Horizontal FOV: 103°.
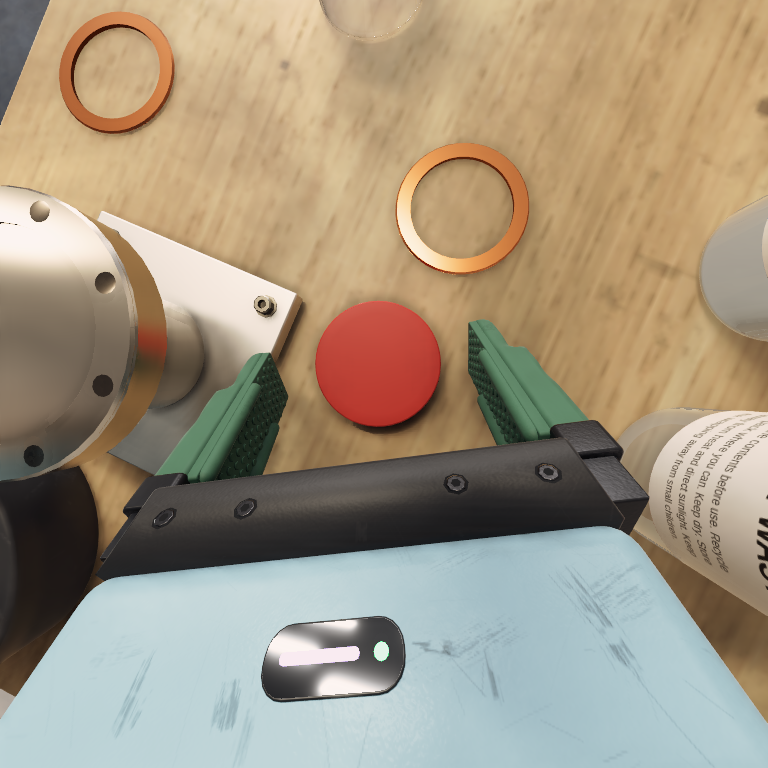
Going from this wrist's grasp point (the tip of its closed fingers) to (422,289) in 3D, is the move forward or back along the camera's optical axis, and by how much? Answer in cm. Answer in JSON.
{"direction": "forward", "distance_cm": 4.0}

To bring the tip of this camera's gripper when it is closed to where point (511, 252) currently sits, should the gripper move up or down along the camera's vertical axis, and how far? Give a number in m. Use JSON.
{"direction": "up", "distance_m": 0.070}

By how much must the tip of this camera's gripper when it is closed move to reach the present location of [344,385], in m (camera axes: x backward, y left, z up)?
(-0.026, 0.017, -0.012)

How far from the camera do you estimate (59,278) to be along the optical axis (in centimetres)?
11.6

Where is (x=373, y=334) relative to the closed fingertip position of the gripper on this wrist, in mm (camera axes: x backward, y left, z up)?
(-25, 0, 18)

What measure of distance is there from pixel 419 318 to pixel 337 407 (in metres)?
0.071

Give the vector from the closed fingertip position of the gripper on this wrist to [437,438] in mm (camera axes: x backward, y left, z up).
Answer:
(-39, -40, -45)

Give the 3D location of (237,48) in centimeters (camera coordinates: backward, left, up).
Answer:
(-20.1, 9.7, 22.1)

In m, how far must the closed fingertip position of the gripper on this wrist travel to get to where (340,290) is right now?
0.069

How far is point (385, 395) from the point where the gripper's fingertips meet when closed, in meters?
0.031

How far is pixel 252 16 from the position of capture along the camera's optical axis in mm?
201

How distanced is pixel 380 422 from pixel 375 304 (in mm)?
69

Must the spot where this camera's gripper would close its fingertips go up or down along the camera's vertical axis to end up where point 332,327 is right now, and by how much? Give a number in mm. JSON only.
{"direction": "up", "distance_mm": 22}

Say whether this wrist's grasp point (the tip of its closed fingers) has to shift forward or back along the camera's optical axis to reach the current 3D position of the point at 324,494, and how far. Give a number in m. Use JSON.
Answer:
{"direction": "back", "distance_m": 0.090}

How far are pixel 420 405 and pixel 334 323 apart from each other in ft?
0.228

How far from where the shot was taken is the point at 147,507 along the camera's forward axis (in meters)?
0.067

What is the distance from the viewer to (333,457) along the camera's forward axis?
19.6 centimetres

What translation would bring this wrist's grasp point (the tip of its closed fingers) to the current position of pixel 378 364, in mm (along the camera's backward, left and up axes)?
(-25, -3, 0)

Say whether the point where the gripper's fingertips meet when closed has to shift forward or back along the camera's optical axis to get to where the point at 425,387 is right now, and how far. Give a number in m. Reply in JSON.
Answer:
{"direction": "forward", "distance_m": 0.023}

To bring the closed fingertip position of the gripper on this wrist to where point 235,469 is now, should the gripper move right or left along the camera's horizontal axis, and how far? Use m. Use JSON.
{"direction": "left", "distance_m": 0.045}
